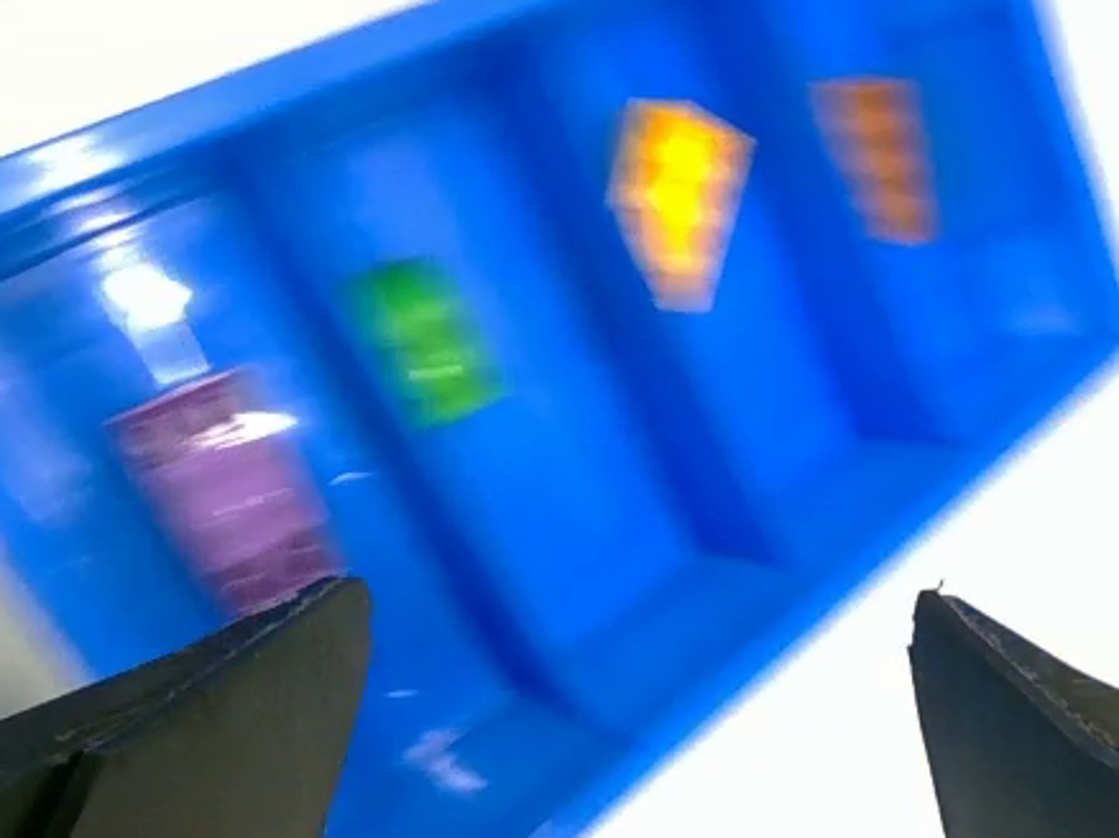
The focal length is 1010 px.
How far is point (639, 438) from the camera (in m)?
0.340
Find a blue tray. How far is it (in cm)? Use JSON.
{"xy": [591, 542], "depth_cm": 34.1}
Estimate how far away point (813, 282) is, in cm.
35.8
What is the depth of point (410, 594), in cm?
30.7
